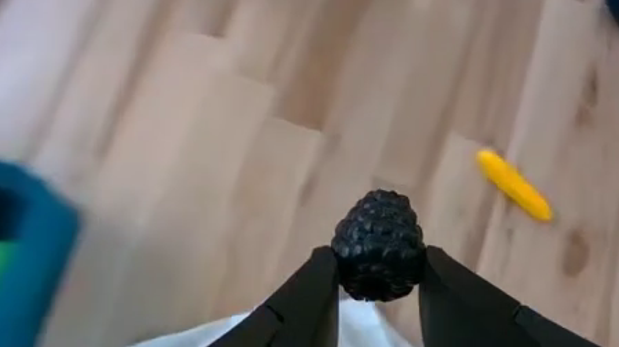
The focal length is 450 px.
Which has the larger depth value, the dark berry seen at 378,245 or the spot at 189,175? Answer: The spot at 189,175 is more distant.
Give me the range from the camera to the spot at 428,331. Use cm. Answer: I'd say 9.2 cm.
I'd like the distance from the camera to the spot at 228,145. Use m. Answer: Maybe 0.320 m.
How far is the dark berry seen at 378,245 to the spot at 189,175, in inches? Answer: About 9.3 in.
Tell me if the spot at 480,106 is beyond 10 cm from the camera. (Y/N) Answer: Y
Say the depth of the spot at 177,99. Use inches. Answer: Somewhere near 13.0 in.
